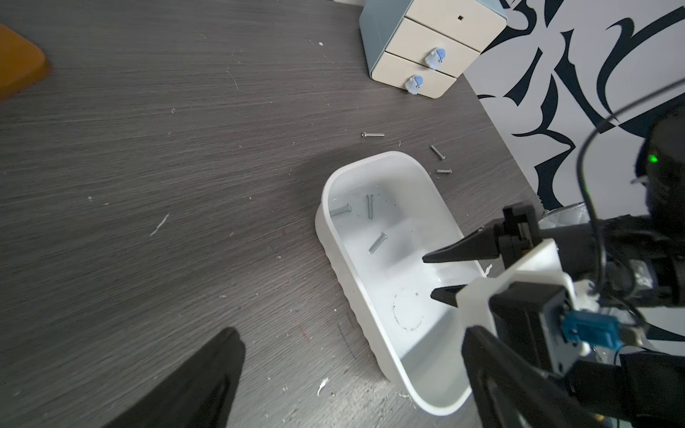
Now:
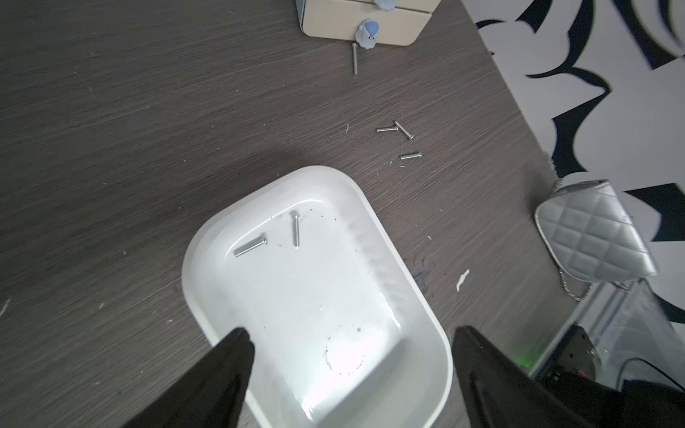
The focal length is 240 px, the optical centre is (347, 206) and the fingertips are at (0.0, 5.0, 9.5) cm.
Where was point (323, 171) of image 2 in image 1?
[401, 157]
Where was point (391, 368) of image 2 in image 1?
[443, 332]
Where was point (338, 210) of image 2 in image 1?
[400, 196]
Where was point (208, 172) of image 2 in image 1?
[309, 153]
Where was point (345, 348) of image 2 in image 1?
[408, 307]
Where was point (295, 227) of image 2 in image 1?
[369, 204]
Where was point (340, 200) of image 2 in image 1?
[406, 185]
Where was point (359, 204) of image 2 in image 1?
[425, 187]
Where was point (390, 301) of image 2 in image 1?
[440, 276]
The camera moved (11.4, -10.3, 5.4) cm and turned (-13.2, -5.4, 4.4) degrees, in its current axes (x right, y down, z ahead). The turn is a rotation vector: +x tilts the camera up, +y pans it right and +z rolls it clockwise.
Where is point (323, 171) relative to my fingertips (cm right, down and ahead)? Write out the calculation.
Match in image 1: (401, 157)
Lens distortion: small
Corrected for the turn = (401, 157) rotated by (13.2, 5.4, -4.4) degrees = (424, 88)
Parallax in x = 424 - 323 = 101 px
Pixels from centre = 424 - 347 = 77 px
Depth = (focal length · move right - pixels from centre · move ahead) / parallax = (240 · 11.4 - 77 · 5.4) / 101 = (2736 - 415.8) / 101 = 2320.2 / 101 = 23.0 cm
Right of the camera ≈ -2.3 cm
Down from the camera ≈ -3.2 cm
Offset = (right, down, depth) - fingertips = (-2.3, -3.2, 23.0) - (0.0, 5.0, 9.5) = (-2.3, -8.2, 13.5) cm
Would the fingertips close on that exact spot? no
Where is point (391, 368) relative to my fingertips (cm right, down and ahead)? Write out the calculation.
Match in image 1: (443, 332)
Lens distortion: small
Corrected for the turn = (443, 332) rotated by (13.2, 5.4, -4.4) degrees = (468, 264)
Parallax in y = 264 - 368 = -104 px
Pixels from centre = 264 - 206 = 58 px
Depth = (focal length · move down - pixels from centre · move ahead) / parallax = (240 · (-10.3) - 58 · 5.4) / (-104) = (-2472 - 313.2) / (-104) = -2785.2 / (-104) = 26.8 cm
Right of the camera ≈ 5.0 cm
Down from the camera ≈ 17.0 cm
Offset = (right, down, depth) - fingertips = (5.0, 17.0, 26.8) - (0.0, 5.0, 9.5) = (5.0, 12.0, 17.3) cm
Would the fingertips close on that exact spot? no
